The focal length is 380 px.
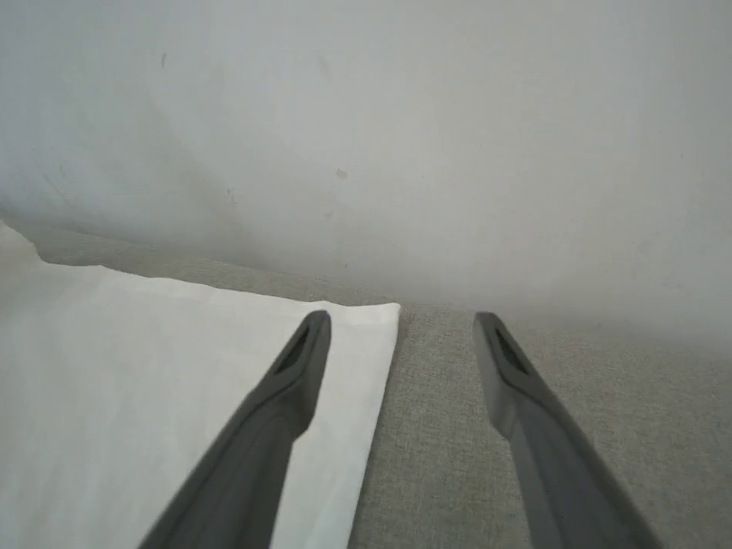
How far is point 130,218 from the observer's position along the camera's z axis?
496 mm

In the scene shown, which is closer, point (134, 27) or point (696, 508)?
point (696, 508)

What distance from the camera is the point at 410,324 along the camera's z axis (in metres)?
0.266

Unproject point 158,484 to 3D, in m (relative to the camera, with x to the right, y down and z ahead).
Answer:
(-0.097, 0.098, 0.182)

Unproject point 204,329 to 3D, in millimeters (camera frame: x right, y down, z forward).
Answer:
(-107, 37, 261)

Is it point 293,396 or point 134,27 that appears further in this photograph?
point 134,27

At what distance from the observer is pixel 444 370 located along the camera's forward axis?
234 mm

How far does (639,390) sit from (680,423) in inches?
1.10

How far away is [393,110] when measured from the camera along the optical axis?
0.293 metres

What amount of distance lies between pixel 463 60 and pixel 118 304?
29.8 cm

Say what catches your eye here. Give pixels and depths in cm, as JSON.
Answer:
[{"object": "wall", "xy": [452, 113], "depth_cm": 28.0}]

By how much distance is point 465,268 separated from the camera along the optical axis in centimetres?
37.9

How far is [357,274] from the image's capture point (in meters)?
0.435

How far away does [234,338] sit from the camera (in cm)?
25.4

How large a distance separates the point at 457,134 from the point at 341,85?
0.322ft

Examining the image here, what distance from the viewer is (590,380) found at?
229 millimetres

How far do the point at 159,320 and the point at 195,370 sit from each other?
58 millimetres

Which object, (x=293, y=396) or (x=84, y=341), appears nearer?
(x=293, y=396)
